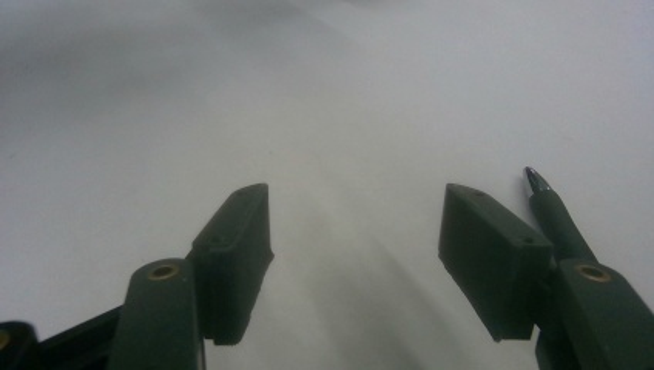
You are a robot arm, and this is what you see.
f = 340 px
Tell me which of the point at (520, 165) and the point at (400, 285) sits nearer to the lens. the point at (400, 285)
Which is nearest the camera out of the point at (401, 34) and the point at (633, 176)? the point at (633, 176)
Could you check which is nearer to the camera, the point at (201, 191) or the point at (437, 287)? the point at (437, 287)
